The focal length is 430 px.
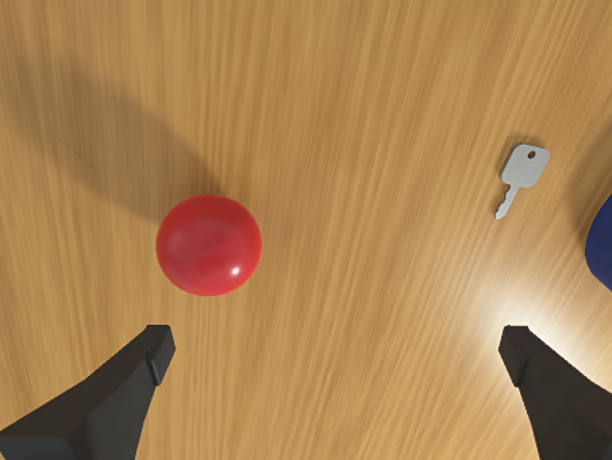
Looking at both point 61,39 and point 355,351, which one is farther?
point 355,351

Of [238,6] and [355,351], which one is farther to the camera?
[355,351]

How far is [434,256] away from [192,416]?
0.577ft

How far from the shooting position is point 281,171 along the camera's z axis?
0.190m

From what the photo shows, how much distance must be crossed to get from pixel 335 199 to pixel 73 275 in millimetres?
128

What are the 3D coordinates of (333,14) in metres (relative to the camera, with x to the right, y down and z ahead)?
(0.011, -0.082, 0.160)

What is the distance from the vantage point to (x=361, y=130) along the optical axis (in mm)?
184

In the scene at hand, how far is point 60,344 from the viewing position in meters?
0.227

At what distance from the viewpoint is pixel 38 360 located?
0.756 feet

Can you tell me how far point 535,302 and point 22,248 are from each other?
27.4 centimetres

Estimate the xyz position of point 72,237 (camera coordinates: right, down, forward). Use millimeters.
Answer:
(-104, 3, 196)

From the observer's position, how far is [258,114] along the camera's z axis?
6.95 inches

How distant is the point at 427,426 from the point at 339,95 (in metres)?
0.247

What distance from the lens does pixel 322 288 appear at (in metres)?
0.227

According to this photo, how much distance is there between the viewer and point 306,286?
0.225 metres

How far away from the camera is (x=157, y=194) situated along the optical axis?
190 millimetres
